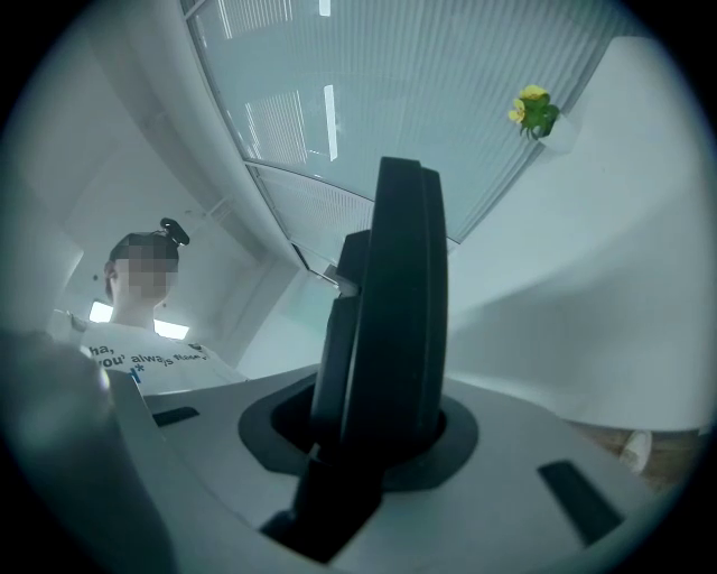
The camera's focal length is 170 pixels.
pixel (305, 325) or pixel (351, 151) farther away - pixel (305, 325)
range to pixel (225, 298) - 8.2 ft
3D dist pixel (238, 237) to pixel (285, 293) - 3.9 ft
depth at pixel (285, 293) - 8.8 ft
distance between pixel (221, 346) and pixel (351, 151) - 10.9 ft
closer one (pixel (238, 237), pixel (494, 246)) - pixel (494, 246)
d(pixel (305, 325), pixel (225, 298)) - 5.0 ft
depth at pixel (221, 346) - 7.7 ft
